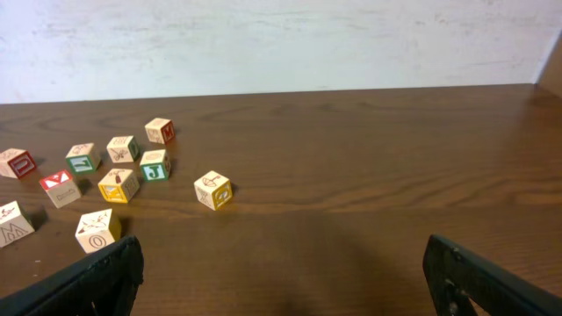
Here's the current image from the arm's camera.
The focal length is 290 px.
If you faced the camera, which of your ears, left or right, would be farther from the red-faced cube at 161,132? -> Left
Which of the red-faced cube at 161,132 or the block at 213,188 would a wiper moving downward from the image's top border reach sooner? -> The red-faced cube
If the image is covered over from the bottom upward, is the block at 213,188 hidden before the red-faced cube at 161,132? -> Yes
